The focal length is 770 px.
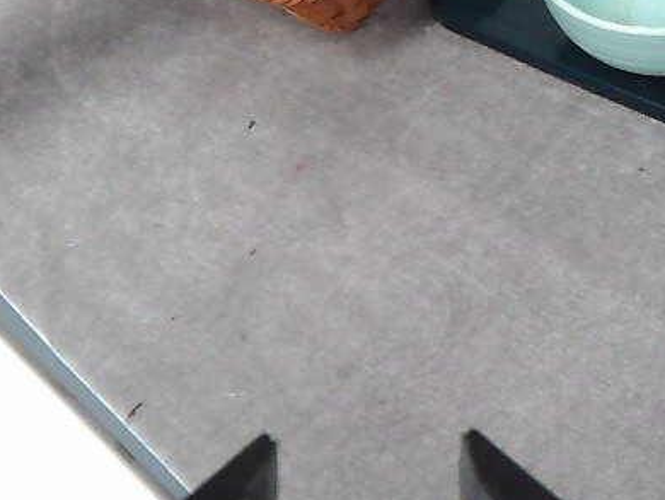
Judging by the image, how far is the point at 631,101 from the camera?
1.107 feet

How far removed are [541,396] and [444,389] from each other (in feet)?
0.127

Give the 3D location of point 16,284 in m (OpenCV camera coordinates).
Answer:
(-0.168, 0.018, 0.418)

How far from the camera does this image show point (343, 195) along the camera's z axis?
371 mm

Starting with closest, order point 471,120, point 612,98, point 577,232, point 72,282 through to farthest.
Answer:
point 577,232 < point 612,98 < point 471,120 < point 72,282

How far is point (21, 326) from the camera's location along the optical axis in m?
0.405

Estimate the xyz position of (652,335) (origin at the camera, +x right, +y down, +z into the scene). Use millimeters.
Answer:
(123, 33, 292)

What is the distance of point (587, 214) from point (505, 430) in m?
0.100

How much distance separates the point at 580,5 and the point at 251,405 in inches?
9.07

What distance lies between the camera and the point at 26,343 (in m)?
0.400

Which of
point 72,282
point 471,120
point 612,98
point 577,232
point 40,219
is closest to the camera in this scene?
point 577,232

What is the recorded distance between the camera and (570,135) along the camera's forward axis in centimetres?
34.4

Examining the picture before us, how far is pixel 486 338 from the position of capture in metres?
0.314

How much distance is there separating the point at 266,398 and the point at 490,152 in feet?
0.495

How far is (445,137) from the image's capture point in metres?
0.366

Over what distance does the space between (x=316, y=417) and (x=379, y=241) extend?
0.085 meters

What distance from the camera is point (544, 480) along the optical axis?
282 millimetres

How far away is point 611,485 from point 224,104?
10.84 inches

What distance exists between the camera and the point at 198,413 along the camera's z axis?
1.130ft

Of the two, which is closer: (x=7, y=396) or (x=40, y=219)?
(x=7, y=396)

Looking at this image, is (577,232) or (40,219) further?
(40,219)

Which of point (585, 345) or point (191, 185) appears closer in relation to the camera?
point (585, 345)

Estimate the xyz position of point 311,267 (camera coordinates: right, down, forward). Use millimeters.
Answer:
(-10, 8, 359)
